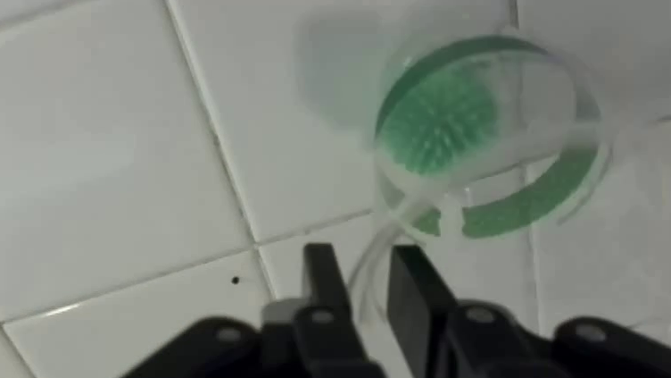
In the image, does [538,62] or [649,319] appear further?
[649,319]

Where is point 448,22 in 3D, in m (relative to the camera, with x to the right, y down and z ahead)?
(0.038, -0.058, 0.237)

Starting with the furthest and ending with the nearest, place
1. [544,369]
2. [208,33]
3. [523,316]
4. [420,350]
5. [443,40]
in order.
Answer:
[523,316], [443,40], [208,33], [420,350], [544,369]

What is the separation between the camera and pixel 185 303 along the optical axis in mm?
273

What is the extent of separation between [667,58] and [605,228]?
77mm

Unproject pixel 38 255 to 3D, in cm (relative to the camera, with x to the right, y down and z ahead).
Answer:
(-11.7, 2.6, 24.6)

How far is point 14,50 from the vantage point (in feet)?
0.68

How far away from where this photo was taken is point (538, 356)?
121 mm

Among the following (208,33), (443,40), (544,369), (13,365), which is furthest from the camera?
(13,365)

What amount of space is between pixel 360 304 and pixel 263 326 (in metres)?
0.16

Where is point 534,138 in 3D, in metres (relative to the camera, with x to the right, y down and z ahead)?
(0.077, -0.019, 0.270)

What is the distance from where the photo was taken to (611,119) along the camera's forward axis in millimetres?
274

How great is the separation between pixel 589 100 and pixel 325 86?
104 millimetres

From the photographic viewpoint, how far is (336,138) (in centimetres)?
25.0

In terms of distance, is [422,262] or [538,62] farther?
[538,62]

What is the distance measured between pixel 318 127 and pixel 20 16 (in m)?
0.11

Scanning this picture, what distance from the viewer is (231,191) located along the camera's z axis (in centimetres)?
25.1

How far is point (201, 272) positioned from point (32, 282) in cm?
6.8

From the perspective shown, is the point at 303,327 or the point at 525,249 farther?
the point at 525,249

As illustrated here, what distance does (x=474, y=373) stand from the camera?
11.5 cm

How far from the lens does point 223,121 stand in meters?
0.23

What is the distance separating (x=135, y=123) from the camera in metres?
0.23
